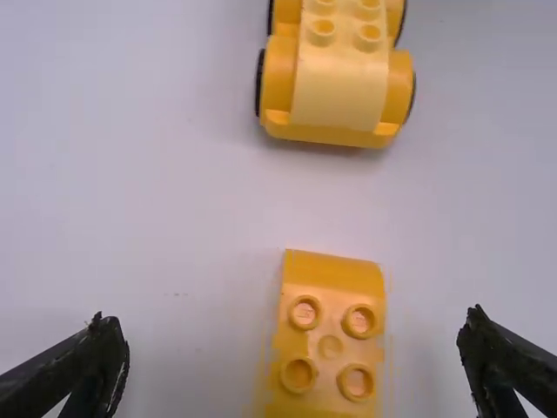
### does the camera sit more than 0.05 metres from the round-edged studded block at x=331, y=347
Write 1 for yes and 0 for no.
1

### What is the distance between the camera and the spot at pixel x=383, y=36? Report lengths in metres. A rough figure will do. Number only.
0.12

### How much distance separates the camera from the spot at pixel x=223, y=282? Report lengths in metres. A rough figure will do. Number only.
0.12

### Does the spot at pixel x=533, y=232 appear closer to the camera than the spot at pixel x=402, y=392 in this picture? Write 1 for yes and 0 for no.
0

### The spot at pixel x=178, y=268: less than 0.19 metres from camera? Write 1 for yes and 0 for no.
1

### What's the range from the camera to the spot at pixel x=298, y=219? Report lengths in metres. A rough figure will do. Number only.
0.13

